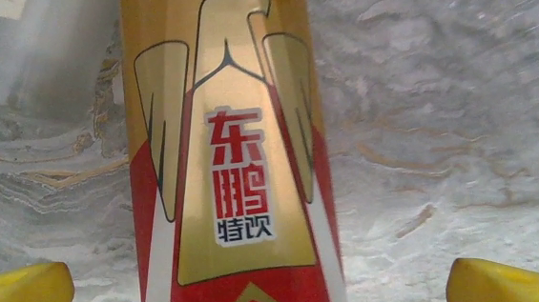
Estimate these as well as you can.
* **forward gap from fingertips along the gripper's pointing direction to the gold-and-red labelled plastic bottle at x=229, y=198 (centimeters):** 1.8
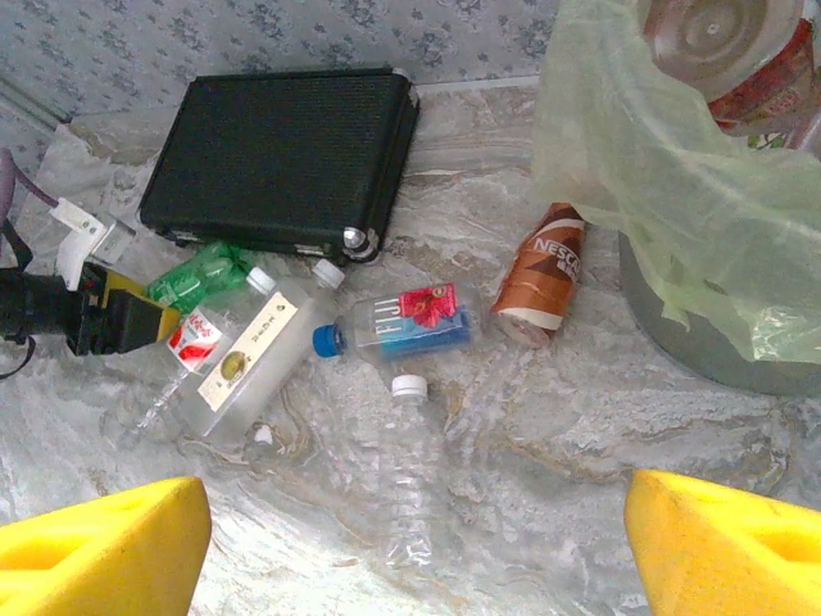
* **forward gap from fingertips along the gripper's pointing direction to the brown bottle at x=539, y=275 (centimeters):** 31.0
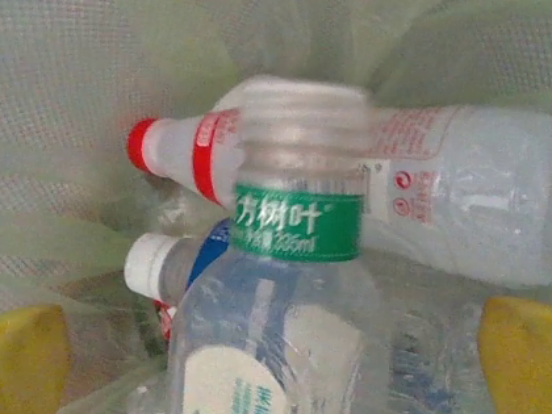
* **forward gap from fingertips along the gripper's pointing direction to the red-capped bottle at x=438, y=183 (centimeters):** 5.8
